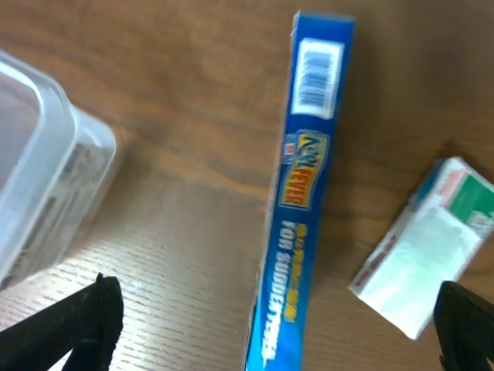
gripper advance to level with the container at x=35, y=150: 0.065 m.
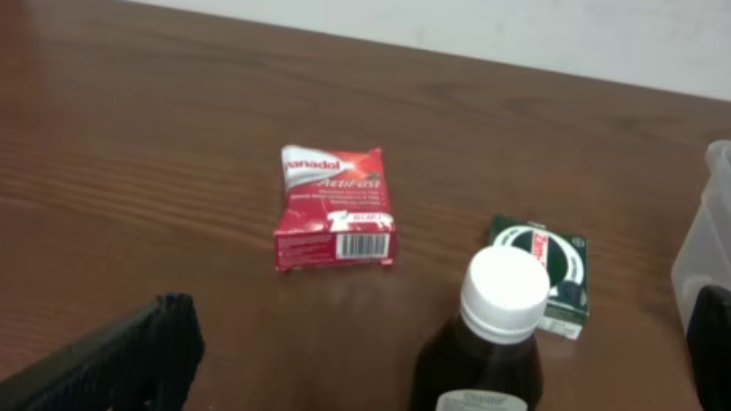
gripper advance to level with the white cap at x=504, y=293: 0.063 m.
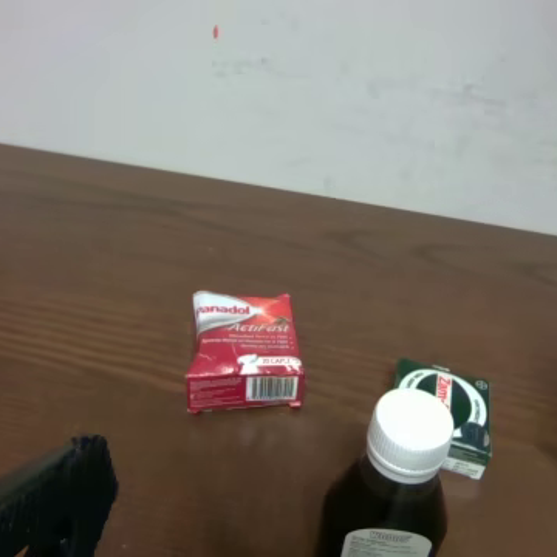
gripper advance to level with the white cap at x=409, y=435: 0.062 m.
